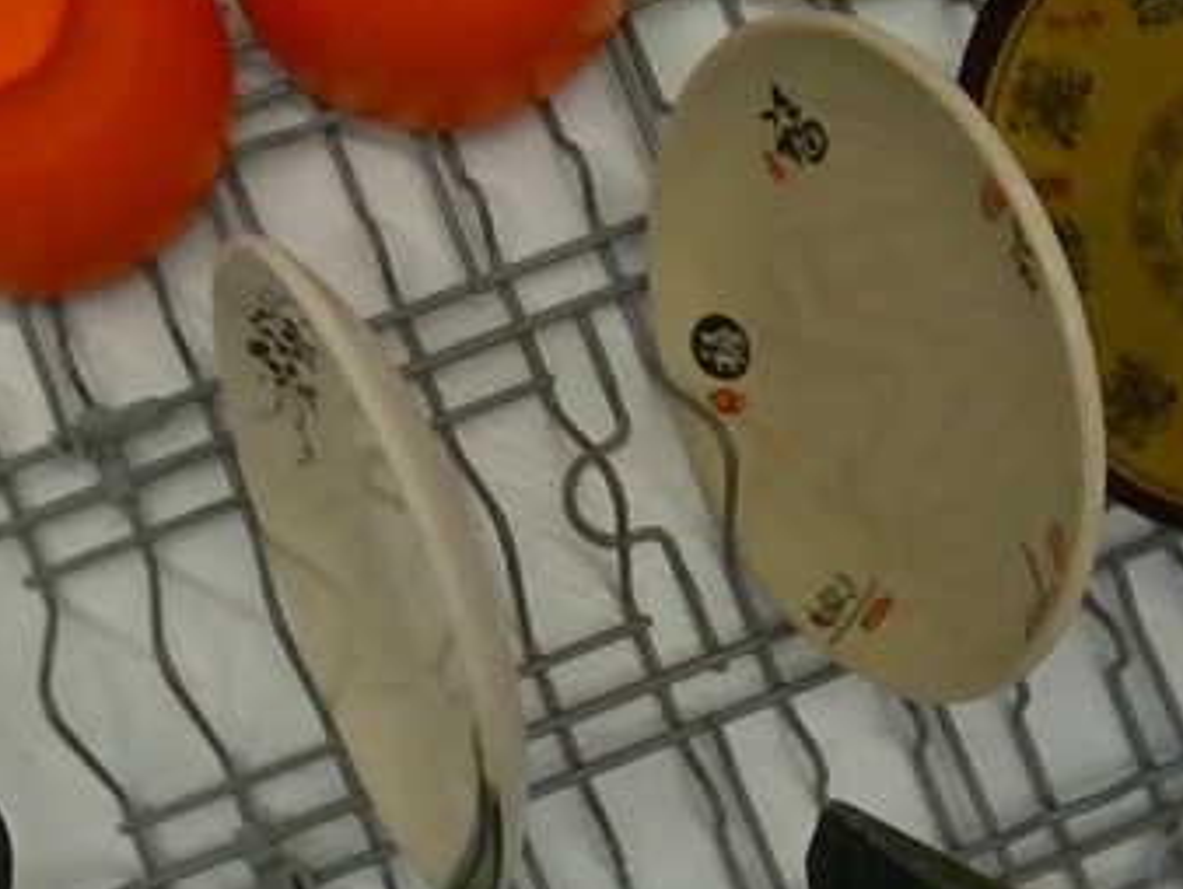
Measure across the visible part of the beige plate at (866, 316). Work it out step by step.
Actual size ≈ 14.3 cm
Edges: (778, 20), (977, 695)
Apparent size = √((977 − 778)² + (695 − 20)²) = 704 px
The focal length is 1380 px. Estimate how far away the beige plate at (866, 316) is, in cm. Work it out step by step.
Distance = focal length × actual size ÷ apparent size = 1380 × 14.3 ÷ 704 = 28.0 cm
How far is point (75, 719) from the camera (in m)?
0.368
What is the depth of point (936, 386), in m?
0.282
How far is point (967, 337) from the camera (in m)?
0.264
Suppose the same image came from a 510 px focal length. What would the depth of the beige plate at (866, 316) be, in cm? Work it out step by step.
Distance = focal length × actual size ÷ apparent size = 510 × 14.3 ÷ 704 = 10.4 cm
